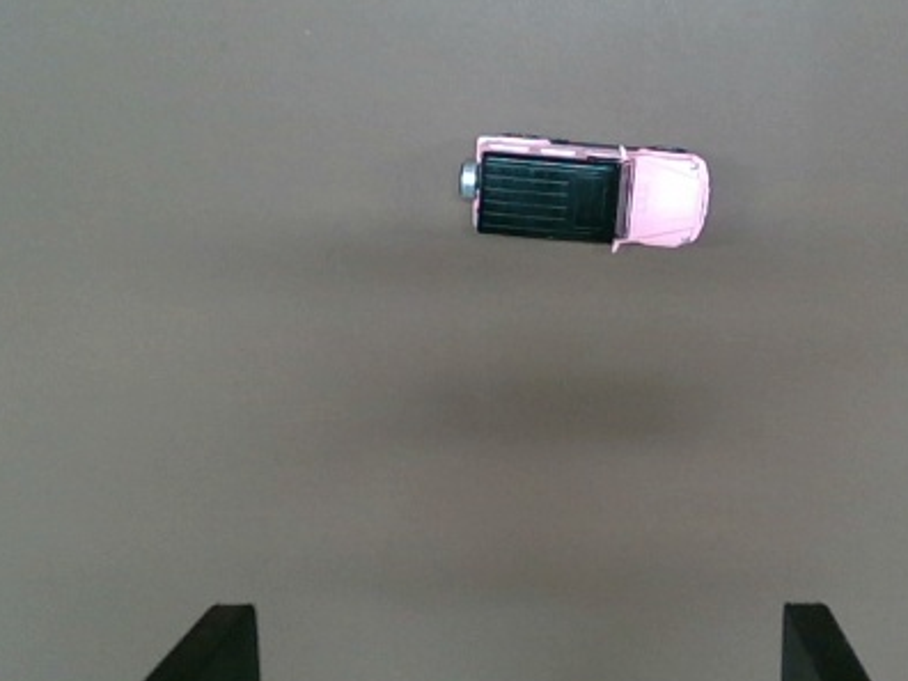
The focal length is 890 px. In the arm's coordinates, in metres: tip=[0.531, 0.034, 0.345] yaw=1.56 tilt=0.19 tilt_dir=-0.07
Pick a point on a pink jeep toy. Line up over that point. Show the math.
Pink jeep toy: at (549, 189)
Spot straight below the gripper: (564, 242)
Offset right in the image ≈ -0.007 m
Offset up in the image ≈ 0.028 m
Image right, in the arm's axes = (cos(yaw), sin(yaw)) = (cos(1.56), sin(1.56)) = (0.011, 1.000)
Image up, in the arm's axes = (-sin(yaw), cos(yaw)) = (-1.000, 0.011)
Move = offset right * image right + offset up * image up = -0.007 * (0.011, 1.000) + 0.028 * (-1.000, 0.011) = (-0.028, -0.007) m
Goal = tip + move = (0.531, 0.034) + (-0.028, -0.007) = (0.503, 0.027) m
Distance to move = sqrt((-0.028)^2 + (-0.007)^2) = 0.029 m
Lined up before the move (within 0.02 m)? 0.029 >= 0.02, so no
